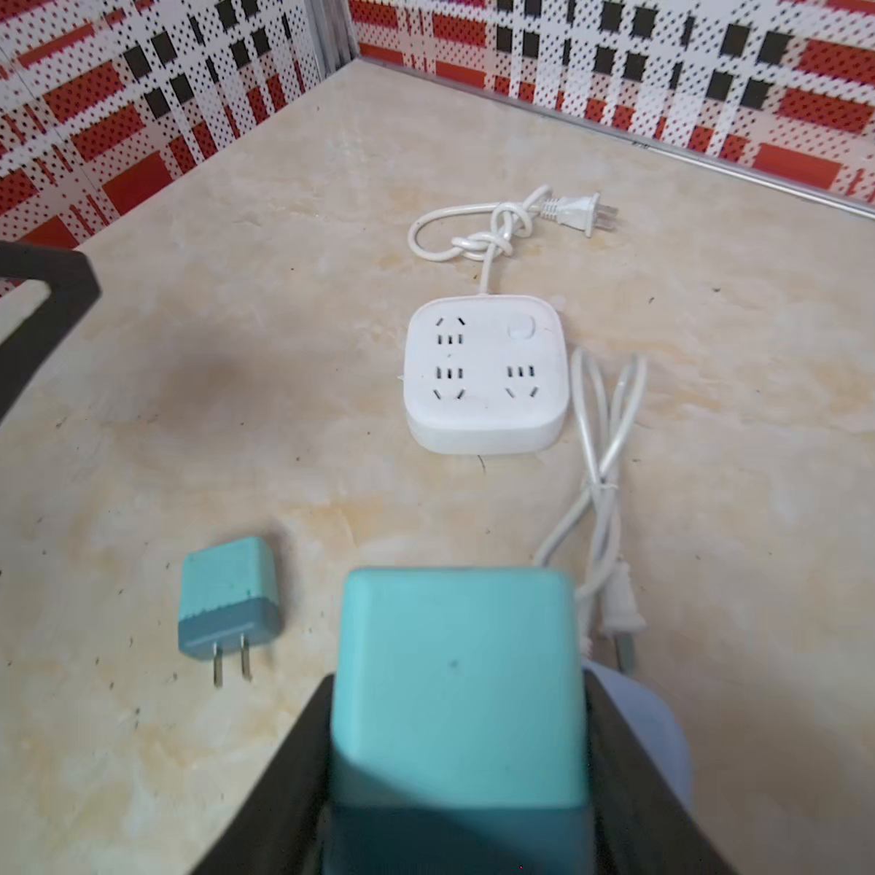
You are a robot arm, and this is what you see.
> If the white power strip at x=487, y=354 started tipping sideways toward the teal plug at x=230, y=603, which side of the white power strip, right or left as the camera sees it, would need a brace?
Left
> If a spotlight sweeping sideways lit the teal plug first and then the white power strip, which way was it moving, right or left?
Right
